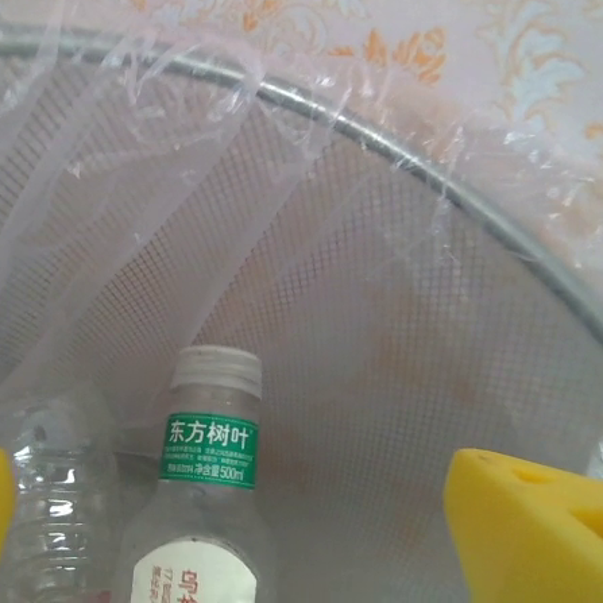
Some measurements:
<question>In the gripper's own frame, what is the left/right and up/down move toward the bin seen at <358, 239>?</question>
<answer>Right by 1.7 inches and up by 0.2 inches</answer>
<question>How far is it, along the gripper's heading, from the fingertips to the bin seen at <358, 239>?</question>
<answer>Approx. 3.9 inches</answer>
